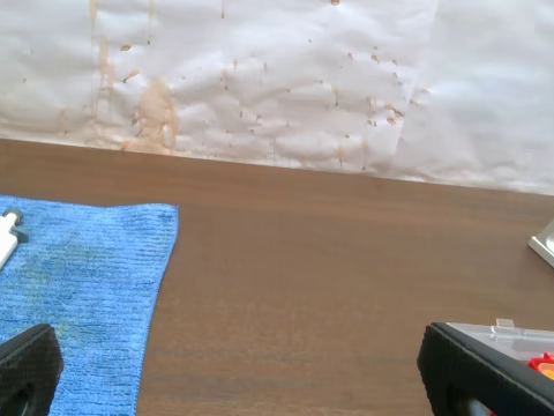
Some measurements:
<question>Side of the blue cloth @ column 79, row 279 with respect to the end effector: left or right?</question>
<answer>left</answer>
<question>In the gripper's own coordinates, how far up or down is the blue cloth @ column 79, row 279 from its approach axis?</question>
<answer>down 13.6 centimeters</answer>
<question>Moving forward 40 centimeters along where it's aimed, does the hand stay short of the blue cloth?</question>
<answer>nope</answer>
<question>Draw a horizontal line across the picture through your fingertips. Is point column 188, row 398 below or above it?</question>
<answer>below</answer>
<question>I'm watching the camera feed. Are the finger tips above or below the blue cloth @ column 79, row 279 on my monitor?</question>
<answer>below</answer>
